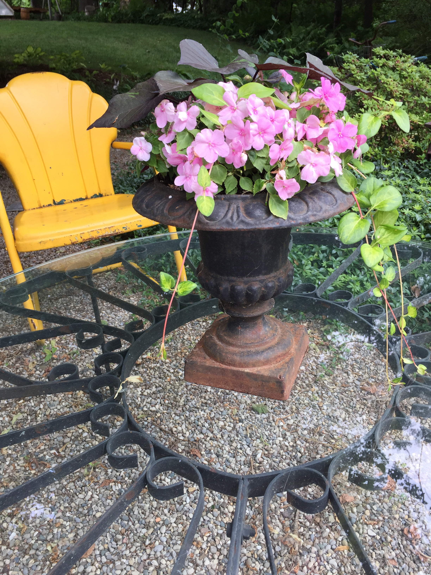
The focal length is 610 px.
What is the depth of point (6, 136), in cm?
211.9
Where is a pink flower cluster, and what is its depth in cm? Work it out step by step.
Position in the image: (259, 134)
Edges: (133, 142), (362, 135)
Apparent span = sqrt((362 - 133)^2 + (142 - 135)^2) = 229 px
Real span: about 35.6 cm
Depth = focal length * real span / apparent span = 610 * 35.6 / 229 = 94.8 cm
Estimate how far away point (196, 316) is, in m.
1.49
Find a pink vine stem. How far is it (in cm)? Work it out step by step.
Position in the image: (384, 291)
Edges: (351, 193), (415, 365)
Apparent span = sqrt((415 - 351)^2 + (365 - 193)^2) = 184 px
Real span: about 34.4 cm
Depth = focal length * real span / apparent span = 610 * 34.4 / 184 = 114.0 cm
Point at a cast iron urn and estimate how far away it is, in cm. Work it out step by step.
Position in the image: (245, 282)
Edges: (236, 196), (255, 394)
Apparent span = sqrt((255 - 236)^2 + (394 - 196)^2) = 199 px
Real span: about 36.6 cm
Depth = focal length * real span / apparent span = 610 * 36.6 / 199 = 112.2 cm
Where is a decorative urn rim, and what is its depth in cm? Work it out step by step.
Position in the image: (239, 207)
Edges: (134, 207), (353, 203)
Apparent span = sqrt((353 - 134)^2 + (207 - 203)^2) = 219 px
Real span: about 35.8 cm
Depth = focal length * real span / apparent span = 610 * 35.8 / 219 = 99.7 cm
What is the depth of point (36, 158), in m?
2.20
